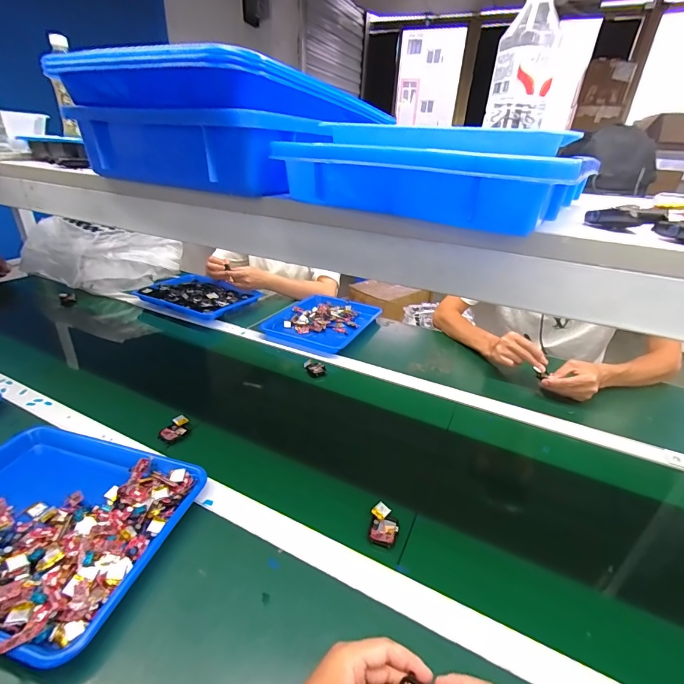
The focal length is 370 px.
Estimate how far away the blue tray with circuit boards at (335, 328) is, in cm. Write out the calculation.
Edges: (258, 329), (381, 311)
Physical size: about 35.9 cm
Size in the image = sqrt((381 - 258)^2 + (329 - 311)^2) = 124 px
Depth = focal length * physical size / size in the image = 370 * 35.9 / 124 = 107.1 cm
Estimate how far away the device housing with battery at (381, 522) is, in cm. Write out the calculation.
Edges: (385, 503), (380, 546)
Physical size: about 5.9 cm
Size in the image = sqrt((385 - 380)^2 + (546 - 503)^2) = 43 px
Depth = focal length * physical size / size in the image = 370 * 5.9 / 43 = 50.8 cm
